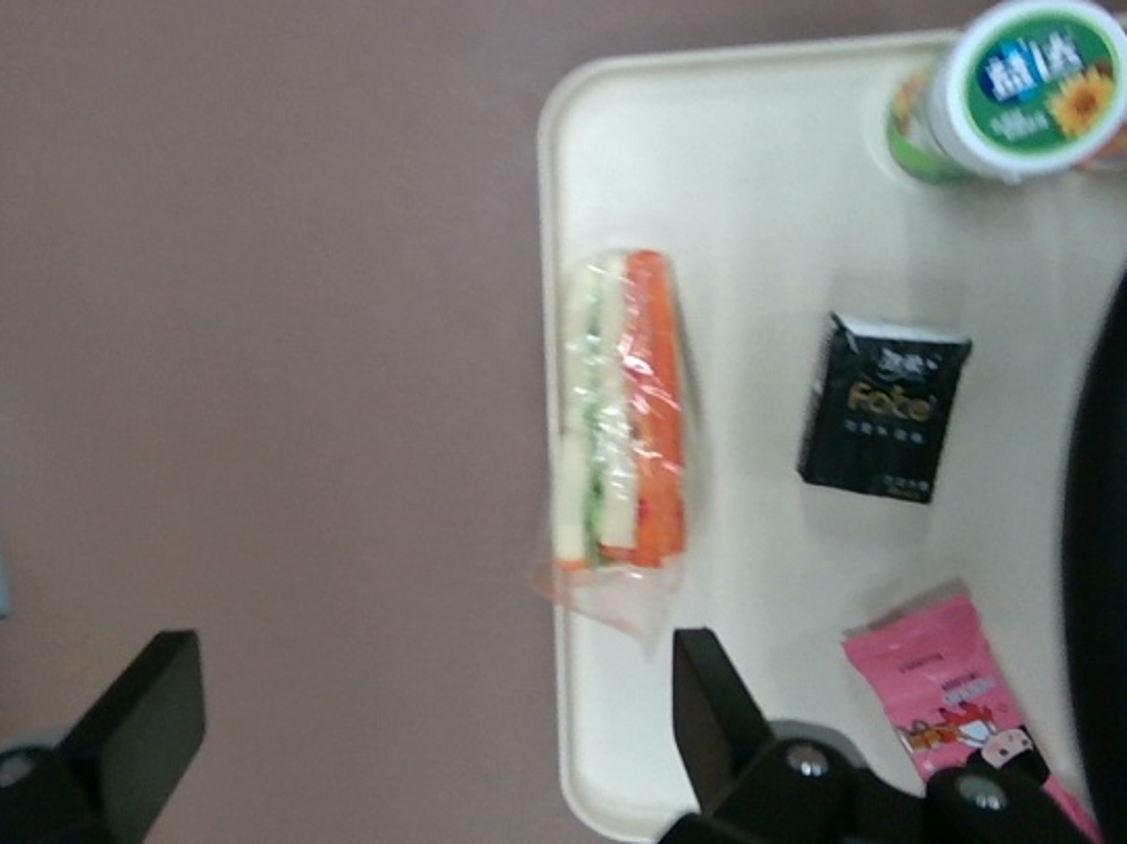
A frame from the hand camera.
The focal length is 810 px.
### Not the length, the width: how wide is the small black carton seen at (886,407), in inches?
2.1in

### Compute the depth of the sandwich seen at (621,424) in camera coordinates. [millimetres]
366mm

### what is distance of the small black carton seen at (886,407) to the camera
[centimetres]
32.9cm

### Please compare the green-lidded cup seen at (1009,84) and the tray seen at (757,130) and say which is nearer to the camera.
the green-lidded cup

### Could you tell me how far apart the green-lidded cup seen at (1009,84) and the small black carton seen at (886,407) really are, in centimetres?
13.1cm

